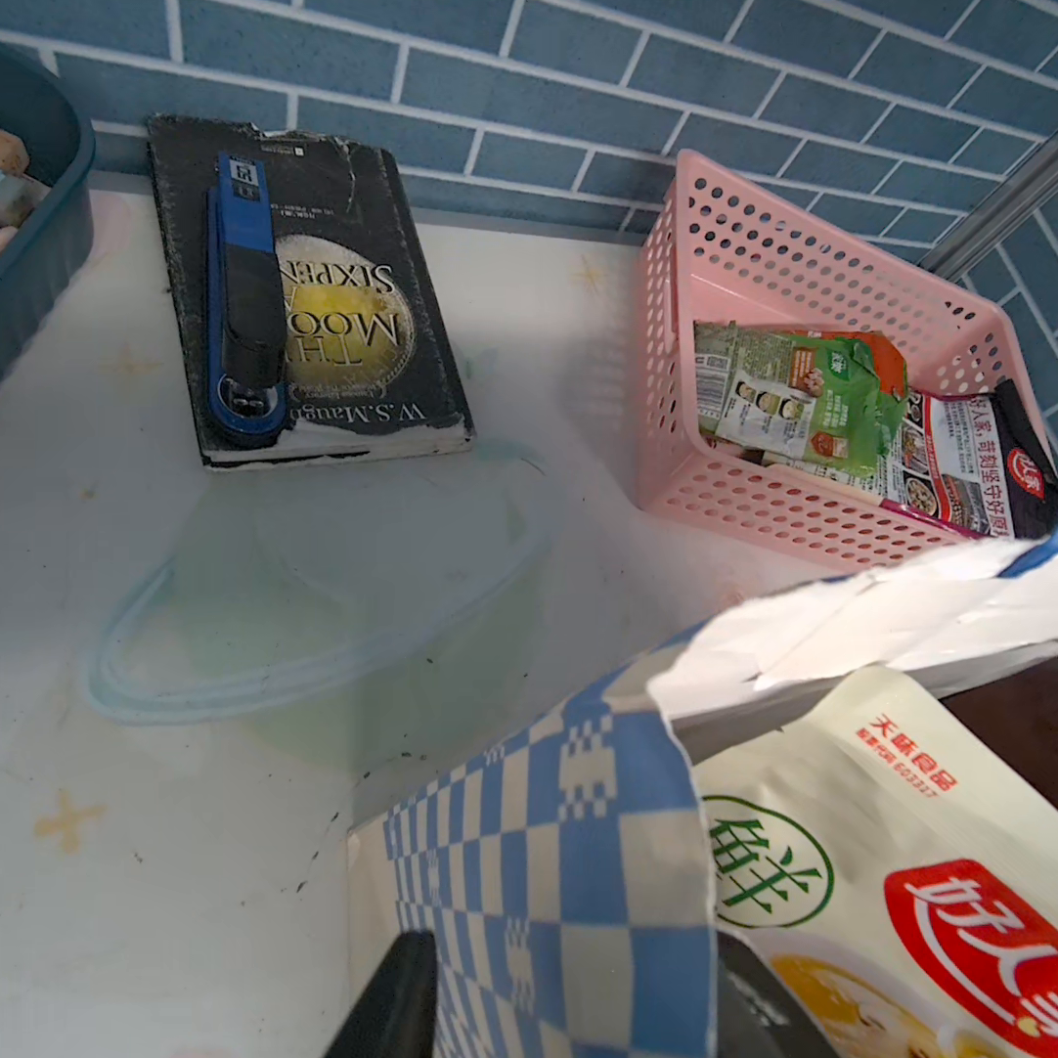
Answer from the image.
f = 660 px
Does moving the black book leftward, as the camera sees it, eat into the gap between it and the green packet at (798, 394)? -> no
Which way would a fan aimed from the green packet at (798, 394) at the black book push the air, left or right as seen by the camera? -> left
